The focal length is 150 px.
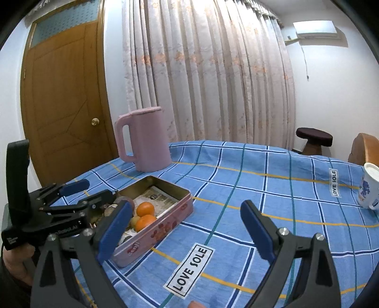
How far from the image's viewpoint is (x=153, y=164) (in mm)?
498

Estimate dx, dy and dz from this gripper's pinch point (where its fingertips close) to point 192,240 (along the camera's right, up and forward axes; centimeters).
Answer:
(1.3, -9.9, 9.5)

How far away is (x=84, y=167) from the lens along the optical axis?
3.172 feet

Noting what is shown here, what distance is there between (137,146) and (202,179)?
9.61 inches

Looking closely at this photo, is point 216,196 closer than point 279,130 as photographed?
Yes

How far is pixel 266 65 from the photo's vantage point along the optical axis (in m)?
1.364

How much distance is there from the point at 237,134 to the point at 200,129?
0.431 m

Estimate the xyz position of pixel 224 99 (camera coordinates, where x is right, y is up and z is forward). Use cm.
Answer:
(37.8, 60.9, 127.9)

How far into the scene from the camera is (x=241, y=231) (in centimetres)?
22.6

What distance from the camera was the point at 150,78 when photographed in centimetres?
93.8

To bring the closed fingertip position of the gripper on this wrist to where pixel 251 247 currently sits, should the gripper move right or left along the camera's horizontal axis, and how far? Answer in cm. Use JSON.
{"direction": "right", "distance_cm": 10.7}

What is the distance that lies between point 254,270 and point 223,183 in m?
0.251

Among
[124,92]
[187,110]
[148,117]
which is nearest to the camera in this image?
[148,117]

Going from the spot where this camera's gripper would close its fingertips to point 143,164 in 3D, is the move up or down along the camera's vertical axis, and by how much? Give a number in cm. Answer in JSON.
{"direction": "up", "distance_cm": 3.0}

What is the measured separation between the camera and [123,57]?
30.92 inches

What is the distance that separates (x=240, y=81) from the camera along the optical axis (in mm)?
1212

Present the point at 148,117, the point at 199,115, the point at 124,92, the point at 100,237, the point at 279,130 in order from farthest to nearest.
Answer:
the point at 279,130
the point at 199,115
the point at 124,92
the point at 148,117
the point at 100,237

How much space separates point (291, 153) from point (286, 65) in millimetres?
2306

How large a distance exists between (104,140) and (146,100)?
1.536ft

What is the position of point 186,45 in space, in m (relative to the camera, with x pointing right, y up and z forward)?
(0.014, 1.027, 0.969)

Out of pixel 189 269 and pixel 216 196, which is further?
pixel 216 196

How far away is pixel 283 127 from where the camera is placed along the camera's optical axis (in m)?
1.777

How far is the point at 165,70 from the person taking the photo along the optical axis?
37.79 inches

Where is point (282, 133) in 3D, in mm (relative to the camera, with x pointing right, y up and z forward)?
(1494, 436, 1822)

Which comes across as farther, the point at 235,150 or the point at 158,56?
the point at 158,56

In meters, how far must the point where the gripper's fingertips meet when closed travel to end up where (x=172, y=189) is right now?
0.209

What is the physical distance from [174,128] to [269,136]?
4.511 ft
